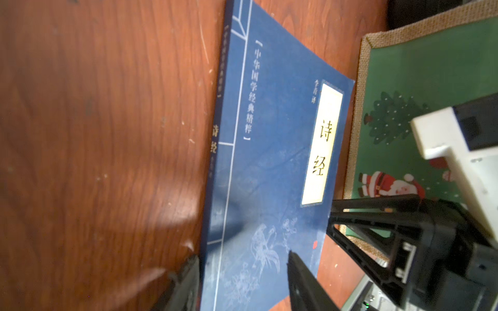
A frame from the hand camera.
the cover seen at (269, 161) horizontal side vs hand = right
the canvas bag seen at (430, 80) horizontal side vs hand = right
tool-frame up/down offset to the cover seen at (269, 161) = 4 centimeters up
forward reach from the fingertips to the cover seen at (269, 161) = 4 centimeters
the canvas bag seen at (430, 80) forward distance from tips along the gripper's axis = 12 centimeters
